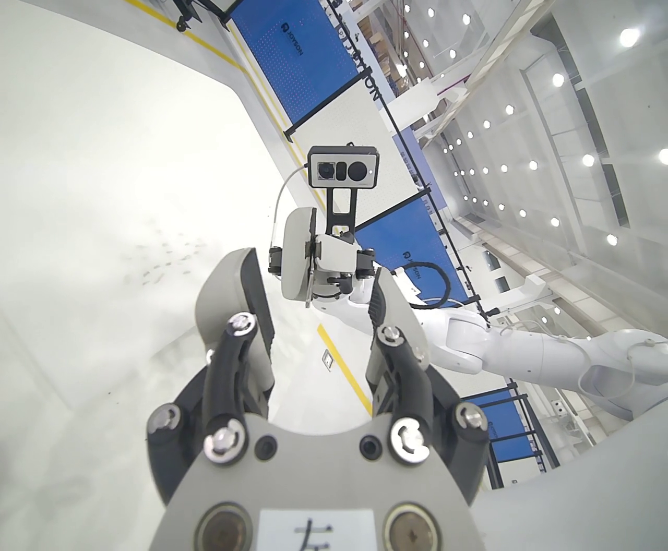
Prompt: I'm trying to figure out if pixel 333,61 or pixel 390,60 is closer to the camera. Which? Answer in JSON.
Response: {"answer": "pixel 333,61"}

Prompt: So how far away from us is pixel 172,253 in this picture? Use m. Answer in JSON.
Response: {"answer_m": 0.3}

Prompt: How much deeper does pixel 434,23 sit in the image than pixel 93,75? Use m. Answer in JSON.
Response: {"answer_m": 5.4}

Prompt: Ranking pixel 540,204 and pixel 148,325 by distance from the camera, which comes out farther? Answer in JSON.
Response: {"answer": "pixel 540,204"}

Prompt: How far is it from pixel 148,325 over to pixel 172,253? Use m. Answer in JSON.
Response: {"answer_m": 0.1}

